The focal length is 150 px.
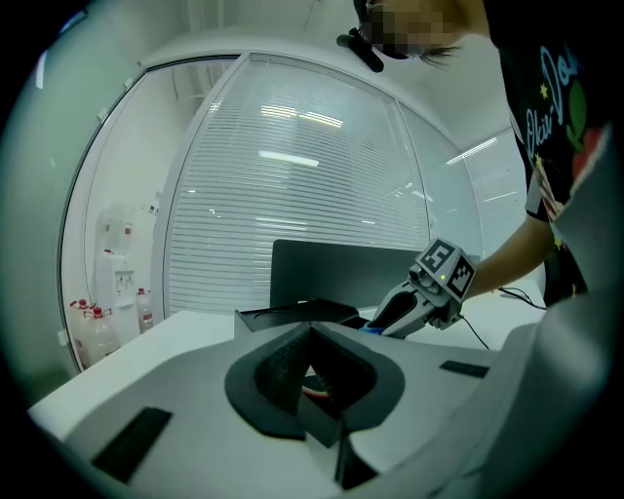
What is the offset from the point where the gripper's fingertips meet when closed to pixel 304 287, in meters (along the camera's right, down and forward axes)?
(-0.027, 0.085, 0.369)

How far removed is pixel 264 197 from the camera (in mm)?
525

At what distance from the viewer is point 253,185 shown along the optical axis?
51.8 centimetres

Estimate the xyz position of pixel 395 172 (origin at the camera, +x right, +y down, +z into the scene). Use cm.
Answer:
(46.8, -40.6, 69.4)

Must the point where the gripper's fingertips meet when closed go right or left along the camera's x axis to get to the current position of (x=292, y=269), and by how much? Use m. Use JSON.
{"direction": "left", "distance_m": 0.067}

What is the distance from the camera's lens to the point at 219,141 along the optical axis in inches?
19.53

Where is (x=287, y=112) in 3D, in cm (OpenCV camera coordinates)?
(-11.5, -66.6, 58.0)

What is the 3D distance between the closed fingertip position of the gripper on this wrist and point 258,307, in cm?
43.0

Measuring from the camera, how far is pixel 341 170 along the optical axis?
0.61 m

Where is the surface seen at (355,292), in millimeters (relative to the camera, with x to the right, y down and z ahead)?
(172, 181, 532)

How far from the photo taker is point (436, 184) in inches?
31.81

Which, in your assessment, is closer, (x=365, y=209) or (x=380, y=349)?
(x=380, y=349)

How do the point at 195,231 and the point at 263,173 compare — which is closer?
the point at 195,231

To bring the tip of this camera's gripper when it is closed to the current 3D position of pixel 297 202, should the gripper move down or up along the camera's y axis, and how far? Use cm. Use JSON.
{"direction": "up", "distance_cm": 22.1}

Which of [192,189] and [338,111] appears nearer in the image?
[192,189]

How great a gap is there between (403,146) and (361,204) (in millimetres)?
610

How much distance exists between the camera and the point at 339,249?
523mm

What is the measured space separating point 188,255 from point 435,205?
1321mm

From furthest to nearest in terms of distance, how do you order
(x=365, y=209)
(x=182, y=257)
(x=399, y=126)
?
(x=399, y=126), (x=365, y=209), (x=182, y=257)

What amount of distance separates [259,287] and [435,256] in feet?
1.60

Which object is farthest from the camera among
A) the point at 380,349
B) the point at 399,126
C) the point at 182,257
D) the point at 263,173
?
the point at 399,126

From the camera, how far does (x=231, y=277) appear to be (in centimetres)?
46.6

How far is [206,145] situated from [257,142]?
228mm

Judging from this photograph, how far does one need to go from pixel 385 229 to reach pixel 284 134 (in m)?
0.64

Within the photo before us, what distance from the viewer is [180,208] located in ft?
1.41

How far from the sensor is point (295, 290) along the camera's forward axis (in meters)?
0.47

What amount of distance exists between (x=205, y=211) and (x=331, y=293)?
21.47 inches
